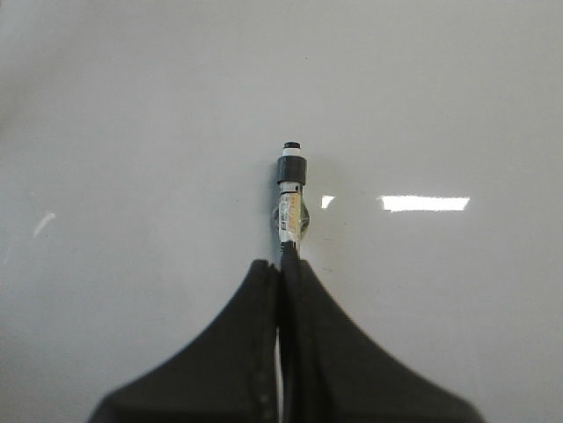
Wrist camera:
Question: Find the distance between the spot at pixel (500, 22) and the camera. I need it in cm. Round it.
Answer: The camera is 38 cm from the spot at pixel (500, 22).

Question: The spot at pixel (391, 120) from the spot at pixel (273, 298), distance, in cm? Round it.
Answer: 30 cm

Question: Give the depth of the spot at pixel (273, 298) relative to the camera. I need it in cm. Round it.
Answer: Maybe 10 cm.

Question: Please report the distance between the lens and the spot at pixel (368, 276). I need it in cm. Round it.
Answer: It's about 36 cm away.

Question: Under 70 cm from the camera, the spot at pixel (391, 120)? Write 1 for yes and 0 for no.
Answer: 1

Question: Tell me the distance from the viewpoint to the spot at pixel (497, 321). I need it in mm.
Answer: Roughly 350 mm.

